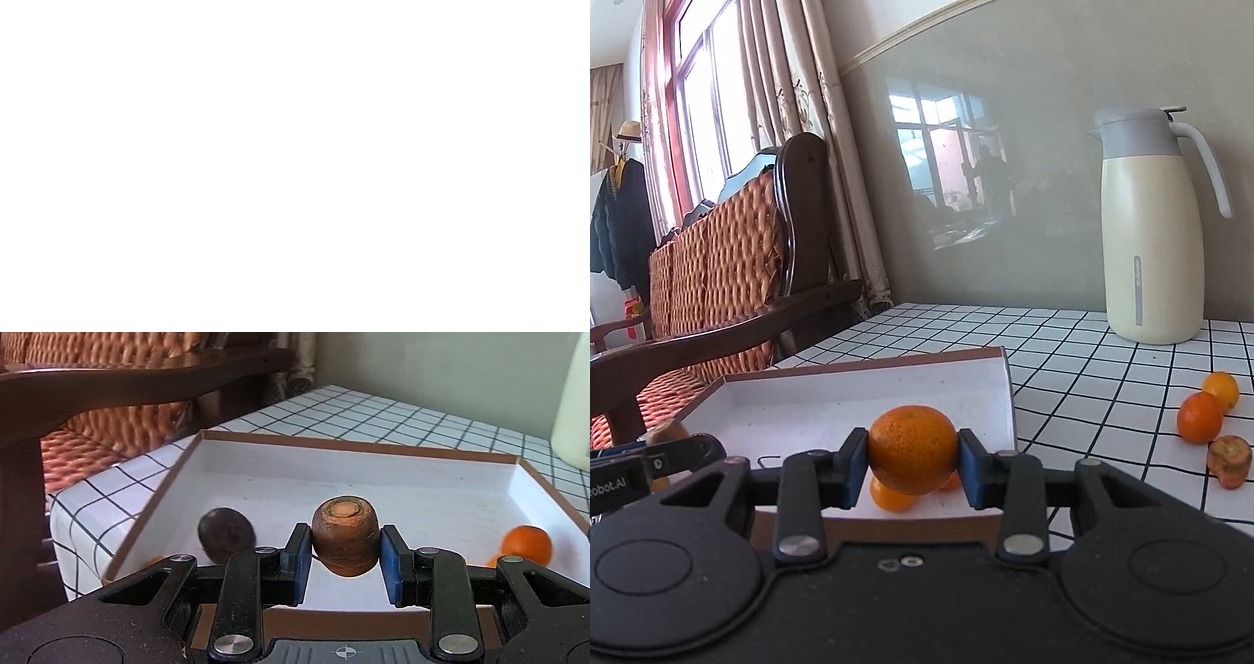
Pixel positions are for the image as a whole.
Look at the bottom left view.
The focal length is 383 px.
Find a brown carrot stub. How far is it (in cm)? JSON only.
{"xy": [345, 534], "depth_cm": 13.4}
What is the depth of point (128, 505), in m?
0.297
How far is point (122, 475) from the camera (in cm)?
33.6
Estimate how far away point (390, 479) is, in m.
0.378
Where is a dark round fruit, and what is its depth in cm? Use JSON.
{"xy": [226, 532], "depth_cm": 24.0}
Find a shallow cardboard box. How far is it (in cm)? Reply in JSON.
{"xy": [362, 447], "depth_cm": 36.8}
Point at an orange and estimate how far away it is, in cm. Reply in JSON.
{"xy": [527, 544], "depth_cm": 25.8}
